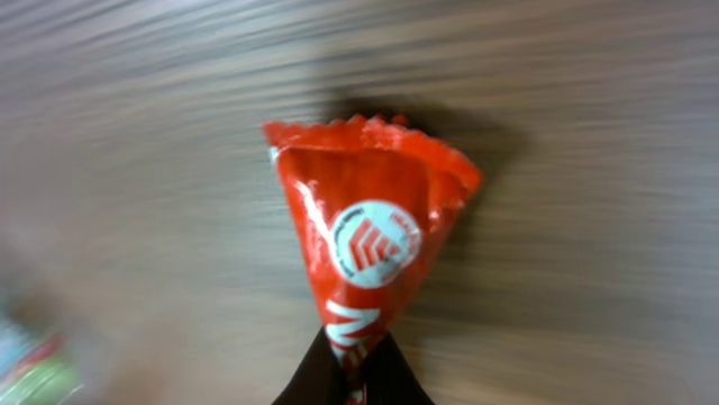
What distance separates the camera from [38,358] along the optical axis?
185mm

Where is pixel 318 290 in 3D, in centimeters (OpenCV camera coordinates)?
(-0.7, 1.6, 6.5)

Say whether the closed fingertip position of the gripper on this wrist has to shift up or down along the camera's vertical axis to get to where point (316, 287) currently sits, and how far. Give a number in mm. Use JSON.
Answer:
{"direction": "up", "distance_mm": 20}

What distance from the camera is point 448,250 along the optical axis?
2.95 inches

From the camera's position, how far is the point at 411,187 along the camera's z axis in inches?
2.31

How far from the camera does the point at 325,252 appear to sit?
6.1cm

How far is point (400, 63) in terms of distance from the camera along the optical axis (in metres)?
0.056

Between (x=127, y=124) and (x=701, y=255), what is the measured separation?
112 mm

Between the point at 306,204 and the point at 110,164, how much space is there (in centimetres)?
5.8

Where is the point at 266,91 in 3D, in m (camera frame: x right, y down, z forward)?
(-0.016, -0.020, 0.065)

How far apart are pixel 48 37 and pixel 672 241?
0.120 meters

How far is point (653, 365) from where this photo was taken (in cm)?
7.9

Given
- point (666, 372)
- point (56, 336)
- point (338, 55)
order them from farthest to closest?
point (56, 336) → point (666, 372) → point (338, 55)

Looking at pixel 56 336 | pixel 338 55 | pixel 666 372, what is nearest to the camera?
pixel 338 55

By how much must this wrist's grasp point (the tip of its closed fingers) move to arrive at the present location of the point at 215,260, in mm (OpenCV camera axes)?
(-38, -19, 3)

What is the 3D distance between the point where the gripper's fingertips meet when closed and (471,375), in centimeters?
3.3

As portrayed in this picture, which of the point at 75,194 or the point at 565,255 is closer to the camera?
the point at 565,255

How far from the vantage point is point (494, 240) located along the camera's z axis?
0.070 m

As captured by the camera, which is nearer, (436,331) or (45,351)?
(436,331)

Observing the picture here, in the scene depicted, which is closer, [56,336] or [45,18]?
[45,18]

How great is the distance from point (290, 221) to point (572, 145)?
56 millimetres

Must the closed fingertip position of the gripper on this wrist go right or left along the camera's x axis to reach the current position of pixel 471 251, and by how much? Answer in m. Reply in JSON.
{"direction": "right", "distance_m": 0.023}

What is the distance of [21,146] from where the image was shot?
0.300 feet

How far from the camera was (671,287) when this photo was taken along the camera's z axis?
0.218 feet

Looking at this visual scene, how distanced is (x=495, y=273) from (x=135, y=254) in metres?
0.099

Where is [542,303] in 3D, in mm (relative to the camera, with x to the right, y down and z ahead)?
(39, 22, 76)
